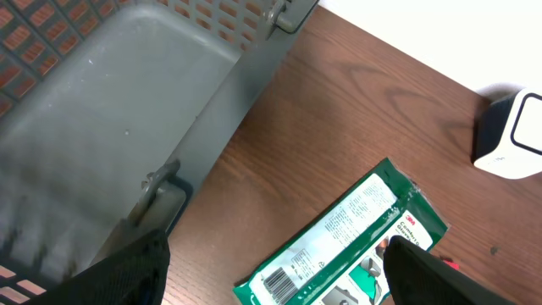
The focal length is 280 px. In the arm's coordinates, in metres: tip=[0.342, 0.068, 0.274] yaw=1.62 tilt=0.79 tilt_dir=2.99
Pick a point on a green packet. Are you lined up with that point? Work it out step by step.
Green packet: at (324, 270)
Where the gripper would land if it went straight down: (228, 244)
Offset right in the image ≈ 0.124 m
Offset up in the image ≈ -0.031 m
Image right, in the arm's axes = (cos(yaw), sin(yaw)) = (cos(1.62), sin(1.62)) = (-0.049, 0.999)
Image up, in the arm's axes = (-sin(yaw), cos(yaw)) = (-0.999, -0.049)
Move = offset right × image right + offset up × image up = 0.124 × (-0.049, 0.999) + (-0.031) × (-0.999, -0.049) = (0.025, 0.125) m
Target = tip + move = (0.342, 0.068) + (0.025, 0.125) = (0.367, 0.193) m
Length of the move = √(0.025² + 0.125²) = 0.127 m
Lined up (within 0.02 m)? 0.127 ≥ 0.02, so no
